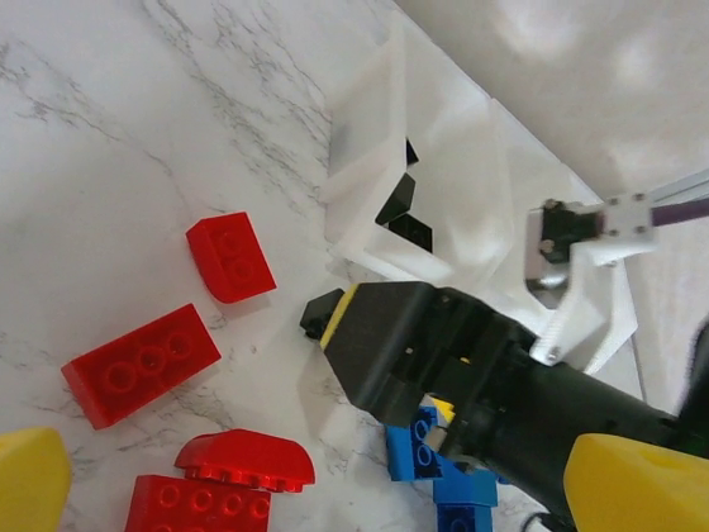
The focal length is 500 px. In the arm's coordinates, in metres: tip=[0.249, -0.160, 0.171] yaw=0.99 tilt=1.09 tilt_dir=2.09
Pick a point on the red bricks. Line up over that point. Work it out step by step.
Red bricks: pixel (142, 365)
Where the gripper would land: (66, 479)
Error right in the picture: about 0.017 m
Error up in the picture: about 0.049 m
Picture right, in the arm's axes = (cos(yaw), sin(yaw)) = (cos(0.99), sin(0.99)) = (0.549, 0.836)
Picture up, in the arm's axes = (-sin(yaw), cos(yaw)) = (-0.836, 0.549)
Move = error right * picture right + error up * picture up = 0.017 * (0.549, 0.836) + 0.049 * (-0.836, 0.549) = (-0.032, 0.041) m
Target = tip + move = (0.249, -0.160) + (-0.032, 0.041) = (0.217, -0.119) m
Length of the move = sqrt((-0.032)^2 + 0.041^2) = 0.052 m
Already lined up (within 0.02 m)? 0.052 >= 0.02, so no
